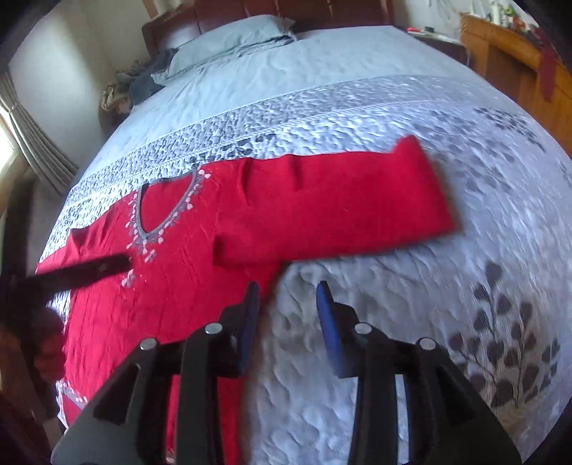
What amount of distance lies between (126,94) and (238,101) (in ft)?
4.720

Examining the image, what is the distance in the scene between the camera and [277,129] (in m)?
0.375

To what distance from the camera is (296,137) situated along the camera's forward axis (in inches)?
13.51

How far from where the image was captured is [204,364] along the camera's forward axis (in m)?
0.061

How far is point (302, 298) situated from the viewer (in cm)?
19.5

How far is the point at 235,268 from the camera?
0.763 ft

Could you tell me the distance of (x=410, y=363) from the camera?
0.063 meters

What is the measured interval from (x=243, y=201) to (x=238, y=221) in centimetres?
3.2

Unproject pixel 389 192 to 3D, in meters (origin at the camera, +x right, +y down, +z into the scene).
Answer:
(0.106, -0.044, 0.208)

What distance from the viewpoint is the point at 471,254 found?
15.7 centimetres

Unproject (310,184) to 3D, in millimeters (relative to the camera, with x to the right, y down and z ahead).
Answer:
(29, -64, 268)

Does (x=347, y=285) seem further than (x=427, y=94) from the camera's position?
No

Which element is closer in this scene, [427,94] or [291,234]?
[291,234]

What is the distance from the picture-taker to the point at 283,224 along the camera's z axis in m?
0.243

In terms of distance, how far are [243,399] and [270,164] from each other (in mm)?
301

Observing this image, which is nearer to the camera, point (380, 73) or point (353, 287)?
point (353, 287)

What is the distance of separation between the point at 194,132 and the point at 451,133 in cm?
55.8
